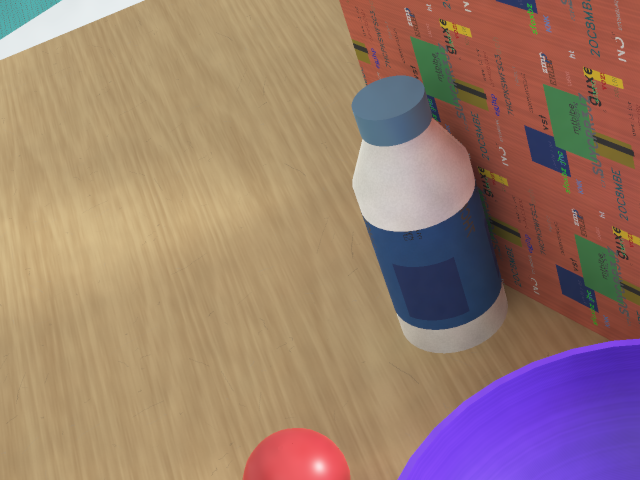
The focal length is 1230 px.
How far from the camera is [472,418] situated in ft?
1.488

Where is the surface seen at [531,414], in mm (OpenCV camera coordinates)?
(79, 65, 462)

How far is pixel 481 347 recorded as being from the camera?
544 mm

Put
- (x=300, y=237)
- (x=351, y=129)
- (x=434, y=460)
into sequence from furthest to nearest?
(x=351, y=129), (x=300, y=237), (x=434, y=460)

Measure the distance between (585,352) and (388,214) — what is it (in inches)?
3.87

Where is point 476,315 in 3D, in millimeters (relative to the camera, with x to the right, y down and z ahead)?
(68, 33, 536)

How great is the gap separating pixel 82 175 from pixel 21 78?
15.8 cm

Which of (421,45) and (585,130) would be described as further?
(421,45)

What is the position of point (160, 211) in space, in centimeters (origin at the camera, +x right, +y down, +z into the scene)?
(-9.0, -1.6, 69.5)

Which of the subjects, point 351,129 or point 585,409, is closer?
point 585,409

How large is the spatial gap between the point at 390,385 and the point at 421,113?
0.419 ft

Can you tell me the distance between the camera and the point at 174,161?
28.77 inches

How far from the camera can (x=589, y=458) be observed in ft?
1.514

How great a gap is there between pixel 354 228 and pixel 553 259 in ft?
0.458

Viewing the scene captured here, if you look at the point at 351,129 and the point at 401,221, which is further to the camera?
the point at 351,129

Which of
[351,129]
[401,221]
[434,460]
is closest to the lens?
[434,460]

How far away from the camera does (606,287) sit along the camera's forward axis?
501 mm

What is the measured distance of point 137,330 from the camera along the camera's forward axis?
2.039 feet

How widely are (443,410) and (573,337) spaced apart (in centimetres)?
6.5

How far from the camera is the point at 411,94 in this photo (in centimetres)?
48.7

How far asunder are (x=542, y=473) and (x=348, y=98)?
324 millimetres

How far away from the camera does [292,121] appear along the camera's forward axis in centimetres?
72.7

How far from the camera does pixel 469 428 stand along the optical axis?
45.4cm
